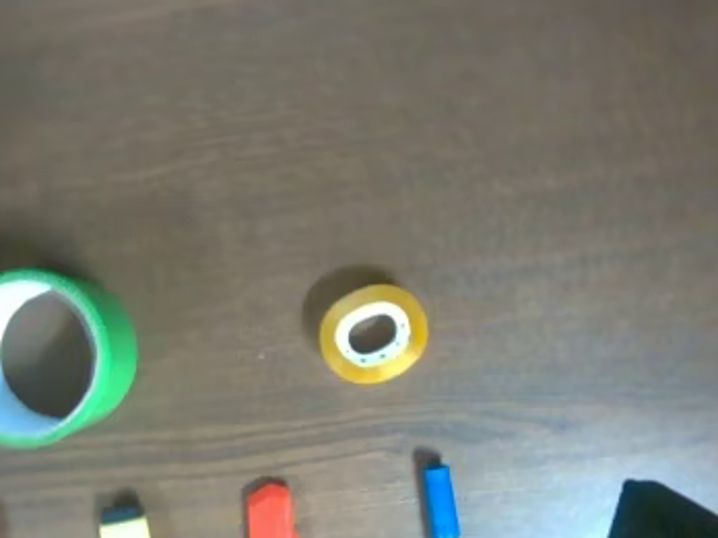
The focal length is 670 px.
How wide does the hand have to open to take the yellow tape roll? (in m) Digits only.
0.056
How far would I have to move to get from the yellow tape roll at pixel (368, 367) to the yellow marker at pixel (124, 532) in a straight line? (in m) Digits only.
0.160
